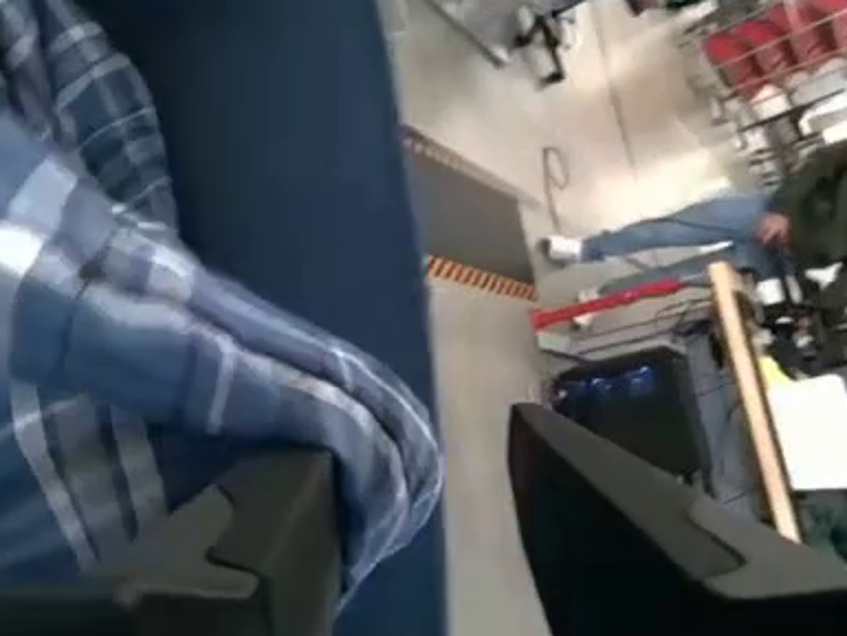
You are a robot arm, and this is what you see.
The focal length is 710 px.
Centering the claw on the navy-white plaid shirt @ <73, 348> means moving it 0.046 m to the left and 0.021 m up.
The z-distance from the camera to the navy-white plaid shirt @ <73, 348> is 0.091 m.
